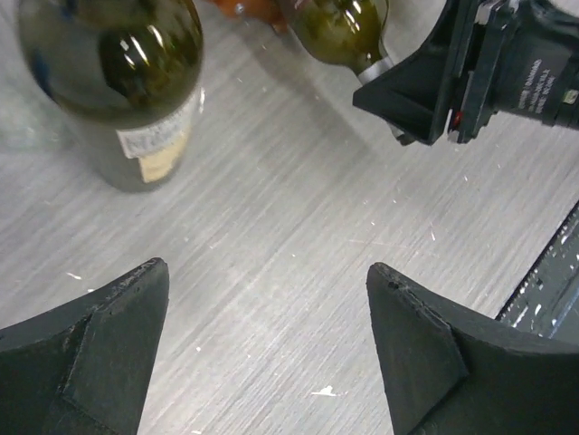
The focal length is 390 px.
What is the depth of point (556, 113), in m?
0.223
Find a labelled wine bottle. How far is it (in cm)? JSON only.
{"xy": [113, 50], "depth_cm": 13.6}
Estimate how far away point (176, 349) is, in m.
0.334
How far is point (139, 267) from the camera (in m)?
0.132
